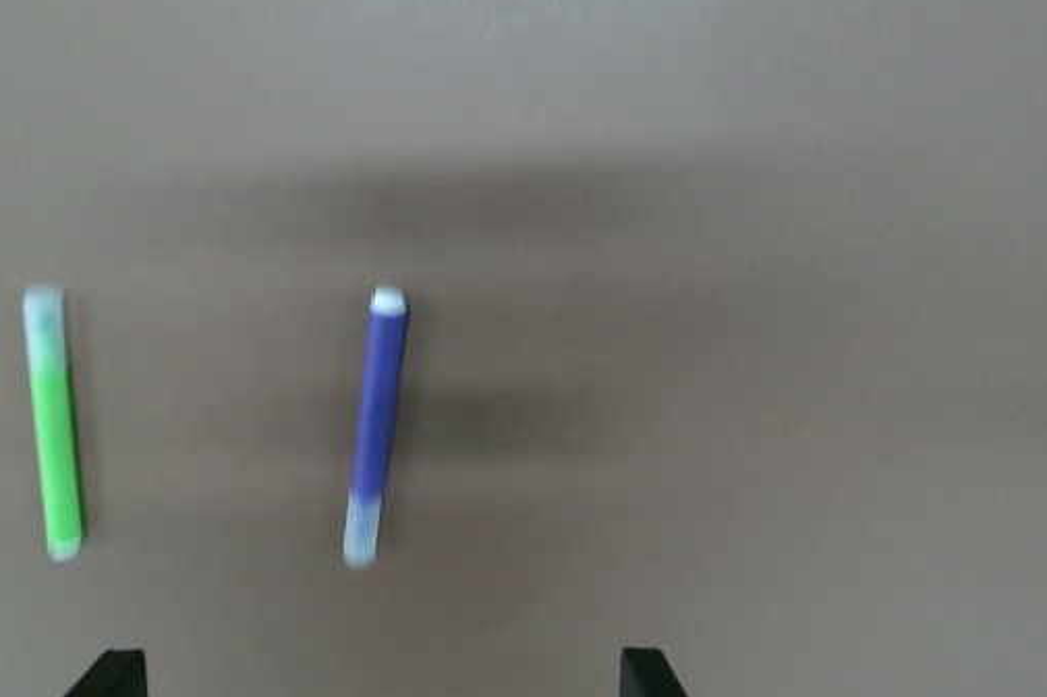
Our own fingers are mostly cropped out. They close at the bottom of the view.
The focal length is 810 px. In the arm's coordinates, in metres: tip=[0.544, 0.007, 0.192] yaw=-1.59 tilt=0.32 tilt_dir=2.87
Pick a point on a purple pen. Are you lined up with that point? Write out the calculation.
Purple pen: pixel (384, 339)
Going straight down, the gripper lands at: (448, 329)
Error right in the picture ≈ -0.026 m
Error up in the picture ≈ 0.000 m
Picture right, in the arm's axes = (cos(yaw), sin(yaw)) = (cos(-1.59), sin(-1.59)) = (-0.019, -1.000)
Picture up, in the arm's axes = (-sin(yaw), cos(yaw)) = (1.000, -0.019)
Move = error right × picture right + error up × picture up = -0.026 × (-0.019, -1.000) + 0.000 × (1.000, -0.019) = (0.000, 0.026) m
New position = tip + move = (0.544, 0.007) + (0.000, 0.026) = (0.544, 0.033) m
Length of the move = √(0.000² + 0.026²) = 0.026 m
Lined up (within 0.02 m)? 0.026 ≥ 0.02, so no
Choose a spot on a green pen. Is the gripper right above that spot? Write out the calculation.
Green pen: pixel (44, 301)
Going straight down, the gripper lands at: (448, 329)
Error right in the picture ≈ -0.176 m
Error up in the picture ≈ 0.014 m
Picture right, in the arm's axes = (cos(yaw), sin(yaw)) = (cos(-1.59), sin(-1.59)) = (-0.019, -1.000)
Picture up, in the arm's axes = (-sin(yaw), cos(yaw)) = (1.000, -0.019)
Move = error right × picture right + error up × picture up = -0.176 × (-0.019, -1.000) + 0.014 × (1.000, -0.019) = (0.017, 0.176) m
New position = tip + move = (0.544, 0.007) + (0.017, 0.176) = (0.561, 0.183) m
Length of the move = √(0.017² + 0.176²) = 0.177 m
Lined up (within 0.02 m)? 0.177 ≥ 0.02, so no
